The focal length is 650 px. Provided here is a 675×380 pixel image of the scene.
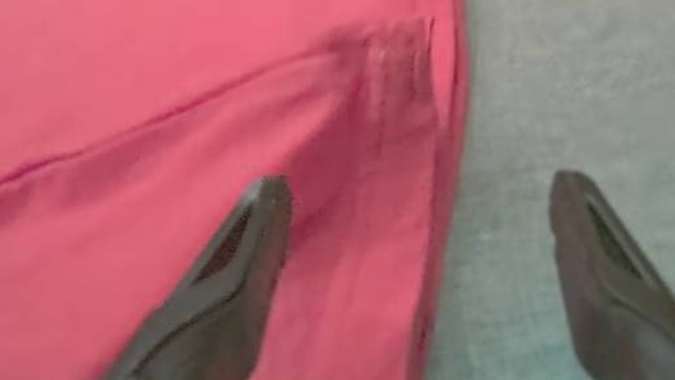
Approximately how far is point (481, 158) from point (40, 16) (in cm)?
17.4

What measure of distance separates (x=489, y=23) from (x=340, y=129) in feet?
0.255

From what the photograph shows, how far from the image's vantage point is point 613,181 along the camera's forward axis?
0.138 meters

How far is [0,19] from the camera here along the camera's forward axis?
24.4 cm

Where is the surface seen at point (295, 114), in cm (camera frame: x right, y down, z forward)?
(-0.8, -1.5, 12.8)

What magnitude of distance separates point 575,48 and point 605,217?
0.295 ft

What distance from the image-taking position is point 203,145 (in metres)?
0.134

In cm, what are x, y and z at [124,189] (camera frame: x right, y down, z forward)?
(-4.5, 0.0, 14.4)

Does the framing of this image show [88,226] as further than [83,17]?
No

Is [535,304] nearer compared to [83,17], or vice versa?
[535,304]

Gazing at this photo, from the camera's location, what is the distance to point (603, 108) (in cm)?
15.1

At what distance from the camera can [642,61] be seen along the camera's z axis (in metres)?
0.159

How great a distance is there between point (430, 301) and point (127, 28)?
0.483 feet

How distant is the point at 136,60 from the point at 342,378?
5.22 inches

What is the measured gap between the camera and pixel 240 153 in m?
0.131

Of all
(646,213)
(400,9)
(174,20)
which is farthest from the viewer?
(174,20)

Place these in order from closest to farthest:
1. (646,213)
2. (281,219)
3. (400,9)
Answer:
(281,219) < (646,213) < (400,9)

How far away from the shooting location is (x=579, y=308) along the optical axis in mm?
86

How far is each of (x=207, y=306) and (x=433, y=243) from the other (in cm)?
5.9

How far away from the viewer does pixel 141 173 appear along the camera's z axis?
143mm

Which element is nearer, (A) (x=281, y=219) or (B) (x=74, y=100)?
(A) (x=281, y=219)

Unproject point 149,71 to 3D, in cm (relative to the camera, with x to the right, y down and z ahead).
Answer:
(-5.5, -3.5, 19.6)

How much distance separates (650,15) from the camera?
0.169 meters
